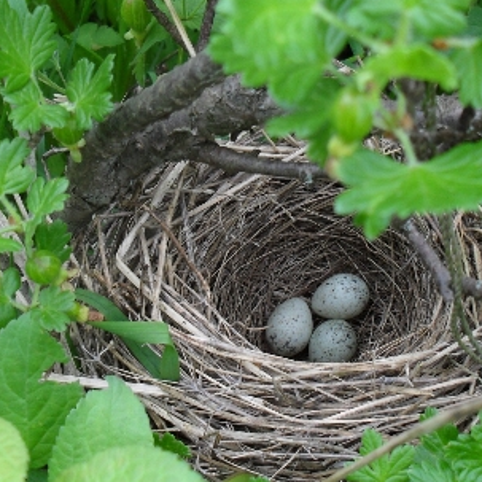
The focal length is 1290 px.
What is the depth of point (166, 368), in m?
0.503
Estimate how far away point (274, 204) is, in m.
0.627
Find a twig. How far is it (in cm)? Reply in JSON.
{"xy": [255, 164], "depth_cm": 47.0}
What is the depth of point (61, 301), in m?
0.433
